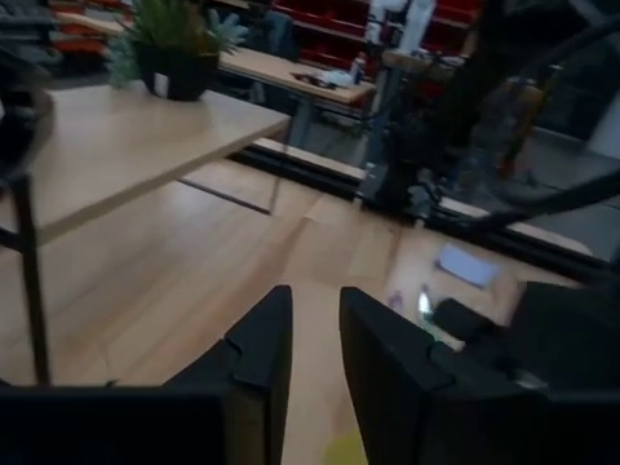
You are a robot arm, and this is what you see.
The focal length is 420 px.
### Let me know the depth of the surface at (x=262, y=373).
around 6 cm

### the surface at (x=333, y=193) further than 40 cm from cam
yes

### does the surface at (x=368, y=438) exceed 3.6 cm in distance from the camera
yes

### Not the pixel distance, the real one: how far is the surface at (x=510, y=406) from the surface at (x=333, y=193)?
around 73 cm

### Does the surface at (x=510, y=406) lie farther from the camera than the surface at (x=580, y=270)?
no

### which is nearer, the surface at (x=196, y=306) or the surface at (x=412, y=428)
the surface at (x=412, y=428)

